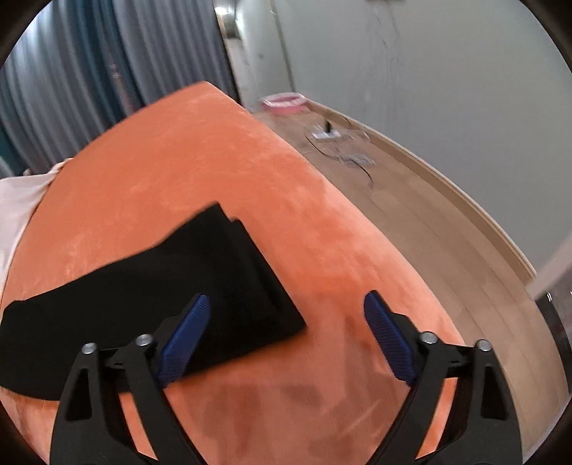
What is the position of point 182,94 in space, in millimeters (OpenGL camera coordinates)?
(-579, 793, -955)

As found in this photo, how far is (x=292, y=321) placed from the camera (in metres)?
0.144

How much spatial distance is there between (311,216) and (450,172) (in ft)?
3.049

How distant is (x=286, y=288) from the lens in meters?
0.169

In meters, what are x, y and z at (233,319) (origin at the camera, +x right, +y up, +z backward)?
(-0.038, -0.060, -0.148)

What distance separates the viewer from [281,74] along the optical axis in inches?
64.02

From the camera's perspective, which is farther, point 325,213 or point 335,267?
point 325,213

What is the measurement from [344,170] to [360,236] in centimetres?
96.7

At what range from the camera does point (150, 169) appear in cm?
37.3

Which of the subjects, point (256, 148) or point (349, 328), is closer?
point (349, 328)

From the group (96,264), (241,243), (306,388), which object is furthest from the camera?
(96,264)

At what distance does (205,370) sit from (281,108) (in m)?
1.813

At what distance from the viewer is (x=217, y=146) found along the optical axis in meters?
0.361

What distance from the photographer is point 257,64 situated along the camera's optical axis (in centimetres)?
160.4

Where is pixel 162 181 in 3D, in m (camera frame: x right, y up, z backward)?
(-0.211, 0.093, -0.327)

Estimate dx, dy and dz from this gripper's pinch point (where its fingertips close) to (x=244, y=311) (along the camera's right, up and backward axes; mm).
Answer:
(-31, -18, -22)

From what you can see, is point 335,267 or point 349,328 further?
point 335,267

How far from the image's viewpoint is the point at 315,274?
6.80 inches

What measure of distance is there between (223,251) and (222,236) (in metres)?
0.018

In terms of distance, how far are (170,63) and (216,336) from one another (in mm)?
1947

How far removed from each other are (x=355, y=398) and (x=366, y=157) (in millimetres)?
1183

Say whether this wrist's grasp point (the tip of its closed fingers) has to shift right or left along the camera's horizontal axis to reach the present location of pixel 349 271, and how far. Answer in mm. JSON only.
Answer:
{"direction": "right", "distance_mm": 49}

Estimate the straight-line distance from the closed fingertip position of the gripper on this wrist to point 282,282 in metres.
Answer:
0.044

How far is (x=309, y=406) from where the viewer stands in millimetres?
111

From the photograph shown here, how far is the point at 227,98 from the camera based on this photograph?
61.1cm

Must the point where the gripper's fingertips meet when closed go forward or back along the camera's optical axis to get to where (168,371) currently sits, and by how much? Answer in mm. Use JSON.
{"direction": "back", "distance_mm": 71}

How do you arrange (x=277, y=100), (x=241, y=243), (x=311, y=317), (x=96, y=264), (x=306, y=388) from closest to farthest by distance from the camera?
(x=306, y=388) → (x=311, y=317) → (x=241, y=243) → (x=96, y=264) → (x=277, y=100)
